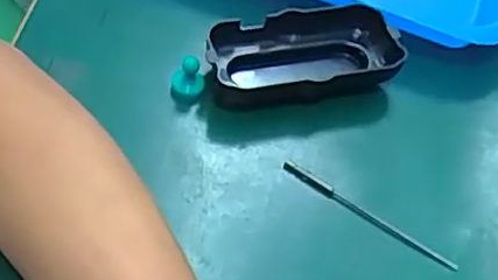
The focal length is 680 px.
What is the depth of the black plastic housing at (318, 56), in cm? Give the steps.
Opposite edges: (209, 65), (401, 43)
Physical size ≈ 11.2 cm
Apparent size = √((401 − 209)² + (65 − 43)²) = 193 px
Distance = focal length × physical size / apparent size = 680 × 11.2 / 193 = 39.5 cm
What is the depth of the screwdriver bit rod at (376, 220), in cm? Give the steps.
Opposite edges: (283, 163), (455, 271)
Physical size ≈ 10.6 cm
Apparent size = √((455 − 283)² + (271 − 163)²) = 203 px
Distance = focal length × physical size / apparent size = 680 × 10.6 / 203 = 35.5 cm
